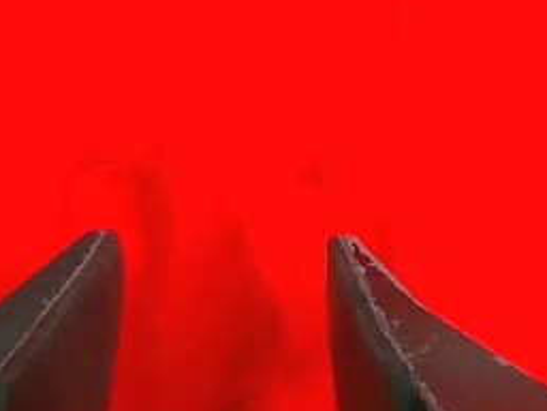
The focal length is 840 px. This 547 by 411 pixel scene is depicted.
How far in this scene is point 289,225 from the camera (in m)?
0.215

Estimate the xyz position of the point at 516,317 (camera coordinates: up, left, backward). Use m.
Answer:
(-0.029, -0.065, -0.227)

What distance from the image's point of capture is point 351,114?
8.84 inches

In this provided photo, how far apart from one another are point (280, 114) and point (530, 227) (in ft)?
0.250

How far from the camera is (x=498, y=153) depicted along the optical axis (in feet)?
0.765

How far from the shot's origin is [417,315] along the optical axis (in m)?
0.106

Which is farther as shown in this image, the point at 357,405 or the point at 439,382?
the point at 357,405

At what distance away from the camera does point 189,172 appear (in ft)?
0.697

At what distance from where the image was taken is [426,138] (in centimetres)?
22.8

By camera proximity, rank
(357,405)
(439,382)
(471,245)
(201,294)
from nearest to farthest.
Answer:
(439,382) → (357,405) → (201,294) → (471,245)

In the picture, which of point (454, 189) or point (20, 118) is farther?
point (454, 189)

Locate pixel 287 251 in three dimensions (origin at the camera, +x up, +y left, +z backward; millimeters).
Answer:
(-11, -3, -214)

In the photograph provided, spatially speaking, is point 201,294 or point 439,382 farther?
point 201,294

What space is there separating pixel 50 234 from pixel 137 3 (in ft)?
0.208

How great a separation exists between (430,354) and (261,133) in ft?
0.429

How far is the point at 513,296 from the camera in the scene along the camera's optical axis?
0.747ft

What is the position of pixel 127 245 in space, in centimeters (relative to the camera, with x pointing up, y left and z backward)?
(-0.9, 3.6, -20.8)

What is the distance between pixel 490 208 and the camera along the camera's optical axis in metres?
0.230

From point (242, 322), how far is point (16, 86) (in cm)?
8.1

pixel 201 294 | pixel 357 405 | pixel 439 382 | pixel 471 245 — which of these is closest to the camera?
pixel 439 382

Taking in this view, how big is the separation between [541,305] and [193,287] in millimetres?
95

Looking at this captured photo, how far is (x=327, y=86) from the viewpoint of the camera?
22.4cm

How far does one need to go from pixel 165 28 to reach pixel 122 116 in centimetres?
2.6
